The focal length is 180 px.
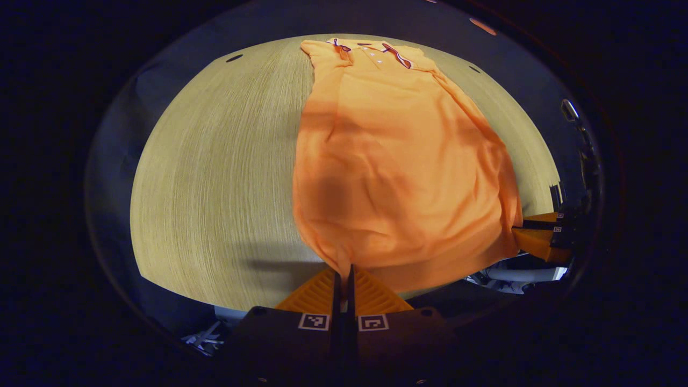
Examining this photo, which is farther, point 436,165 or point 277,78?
point 277,78

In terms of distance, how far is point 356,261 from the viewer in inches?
5.34

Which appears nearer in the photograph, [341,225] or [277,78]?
[341,225]

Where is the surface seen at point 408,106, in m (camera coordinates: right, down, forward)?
(0.084, -0.133, 0.184)

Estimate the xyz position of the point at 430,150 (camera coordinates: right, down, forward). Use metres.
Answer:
(0.095, -0.058, 0.166)

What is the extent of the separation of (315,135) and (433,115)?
158 millimetres

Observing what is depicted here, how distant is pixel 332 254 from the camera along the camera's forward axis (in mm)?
135

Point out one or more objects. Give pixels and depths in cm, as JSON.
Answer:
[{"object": "pale wooden tabletop", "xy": [215, 177], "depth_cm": 15.2}]

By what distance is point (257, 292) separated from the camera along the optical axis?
0.12m

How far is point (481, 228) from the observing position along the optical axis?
5.86 inches

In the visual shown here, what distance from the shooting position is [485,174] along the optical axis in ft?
0.54

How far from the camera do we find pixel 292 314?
0.07 metres

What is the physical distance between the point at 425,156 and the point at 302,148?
127 mm

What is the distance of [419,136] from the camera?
0.17m

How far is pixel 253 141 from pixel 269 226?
0.361 ft

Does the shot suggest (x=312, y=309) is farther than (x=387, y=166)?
No

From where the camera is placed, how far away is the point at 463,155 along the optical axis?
0.553 feet

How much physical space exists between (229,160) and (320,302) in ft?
0.59
